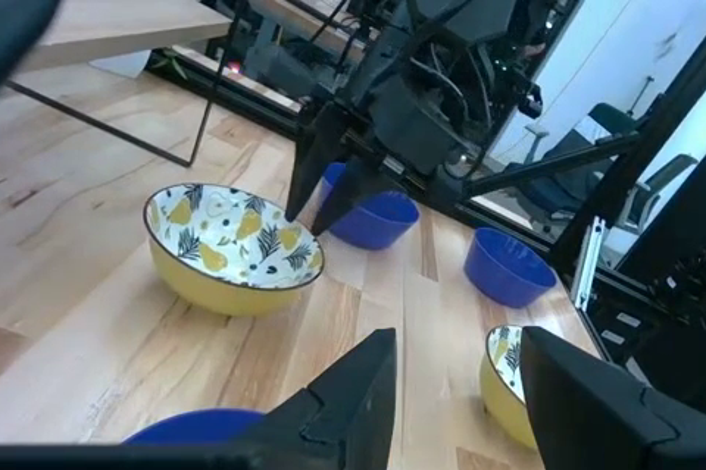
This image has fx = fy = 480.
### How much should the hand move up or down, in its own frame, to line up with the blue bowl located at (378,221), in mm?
down by 67 mm

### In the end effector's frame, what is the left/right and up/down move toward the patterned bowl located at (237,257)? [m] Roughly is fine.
left by 0.15 m, down by 0.06 m

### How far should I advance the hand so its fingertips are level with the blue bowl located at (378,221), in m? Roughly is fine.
0.39 m

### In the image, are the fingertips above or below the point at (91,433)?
above

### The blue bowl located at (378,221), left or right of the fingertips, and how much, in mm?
left by 54 mm

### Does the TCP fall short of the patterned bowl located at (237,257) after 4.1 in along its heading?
yes

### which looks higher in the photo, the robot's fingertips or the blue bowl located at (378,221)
the blue bowl located at (378,221)

